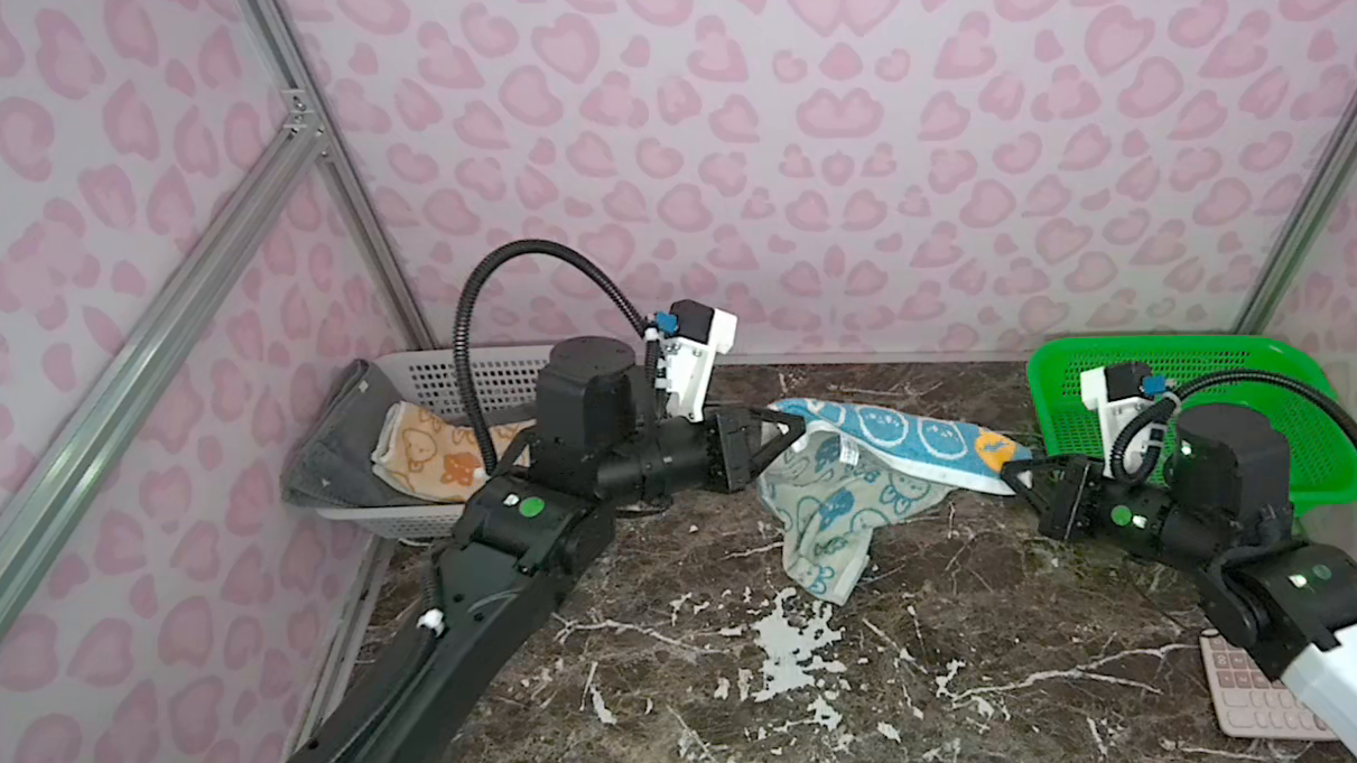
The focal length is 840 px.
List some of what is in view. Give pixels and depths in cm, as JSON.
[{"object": "grey towel", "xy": [333, 462], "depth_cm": 94.8}]
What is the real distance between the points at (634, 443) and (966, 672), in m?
0.511
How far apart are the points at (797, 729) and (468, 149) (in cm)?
77.3
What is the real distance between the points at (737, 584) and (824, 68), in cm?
60.2
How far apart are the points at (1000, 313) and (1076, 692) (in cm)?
54.4
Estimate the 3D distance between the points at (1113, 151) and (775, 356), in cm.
52.8
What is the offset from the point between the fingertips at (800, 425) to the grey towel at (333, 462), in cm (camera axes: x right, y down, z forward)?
-52.6, 4.0, 24.5
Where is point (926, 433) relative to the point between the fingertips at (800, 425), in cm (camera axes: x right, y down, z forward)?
10.9, 0.7, 2.5
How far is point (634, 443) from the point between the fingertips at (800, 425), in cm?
15.5
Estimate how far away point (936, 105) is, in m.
0.976
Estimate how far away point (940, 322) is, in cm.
122.7
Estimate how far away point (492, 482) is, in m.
0.547
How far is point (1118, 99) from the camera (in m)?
0.969
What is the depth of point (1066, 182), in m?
1.057
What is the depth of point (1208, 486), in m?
0.559
